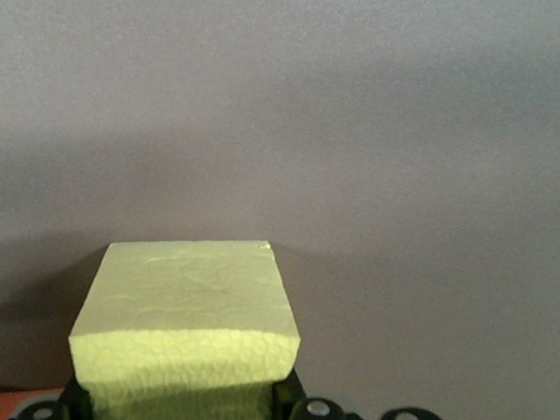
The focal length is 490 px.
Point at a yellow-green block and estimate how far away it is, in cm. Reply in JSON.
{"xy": [183, 336], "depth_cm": 11.8}
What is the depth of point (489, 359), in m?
0.199
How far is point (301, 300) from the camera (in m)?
0.188
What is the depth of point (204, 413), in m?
0.124
